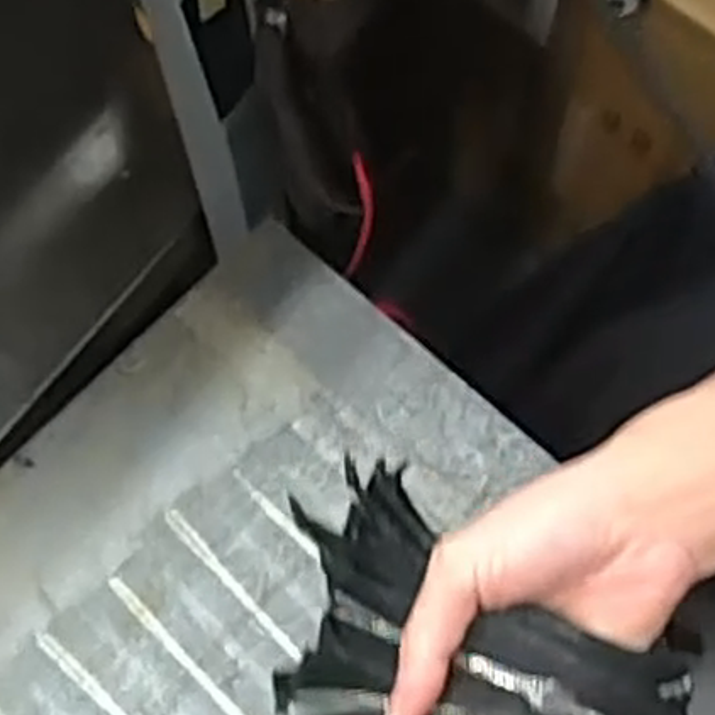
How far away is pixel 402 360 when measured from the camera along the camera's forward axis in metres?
0.616

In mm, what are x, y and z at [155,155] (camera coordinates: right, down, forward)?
(-133, -131, 833)

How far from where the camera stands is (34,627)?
56.5 centimetres

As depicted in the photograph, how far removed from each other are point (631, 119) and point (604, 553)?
53.6 cm

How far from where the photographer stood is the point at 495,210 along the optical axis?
1.171 metres

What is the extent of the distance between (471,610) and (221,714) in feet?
0.682

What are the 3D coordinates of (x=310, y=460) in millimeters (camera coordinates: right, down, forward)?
(-22, 50, 593)

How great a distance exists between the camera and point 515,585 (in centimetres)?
38.8

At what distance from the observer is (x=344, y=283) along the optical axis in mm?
629

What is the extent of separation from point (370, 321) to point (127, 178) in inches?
10.89

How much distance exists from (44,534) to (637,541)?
0.305 metres

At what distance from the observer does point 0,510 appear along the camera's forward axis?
581 mm

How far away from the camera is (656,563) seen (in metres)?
0.388

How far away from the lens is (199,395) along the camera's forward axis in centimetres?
60.5

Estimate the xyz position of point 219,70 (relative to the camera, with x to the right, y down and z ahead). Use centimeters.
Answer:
(-6.5, -13.5, 60.5)

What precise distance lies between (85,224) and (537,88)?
0.353 metres

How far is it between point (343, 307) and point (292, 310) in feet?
0.083

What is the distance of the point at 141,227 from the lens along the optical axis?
817 millimetres
